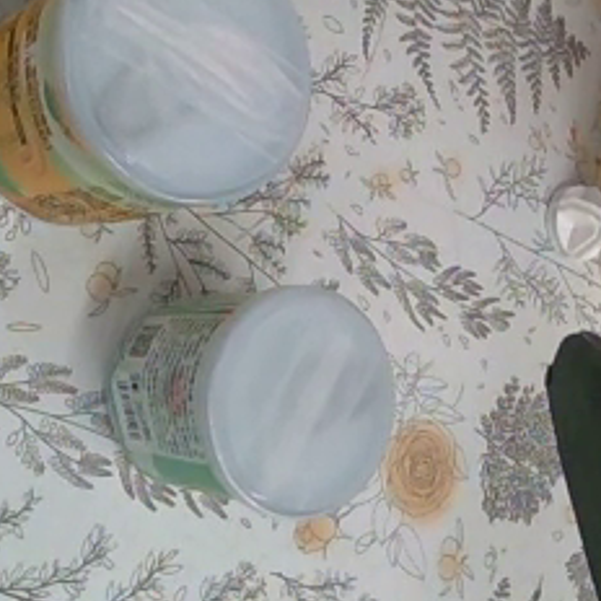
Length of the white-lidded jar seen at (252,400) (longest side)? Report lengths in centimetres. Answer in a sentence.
Lengthwise, the white-lidded jar seen at (252,400) comes in at around 9 cm.
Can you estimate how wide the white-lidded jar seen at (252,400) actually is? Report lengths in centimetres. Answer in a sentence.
A grasp on the white-lidded jar seen at (252,400) requires a jaw opening of about 6 cm.
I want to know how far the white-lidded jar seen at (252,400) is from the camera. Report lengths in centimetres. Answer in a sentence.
The z-distance from the camera to the white-lidded jar seen at (252,400) is 28 cm.
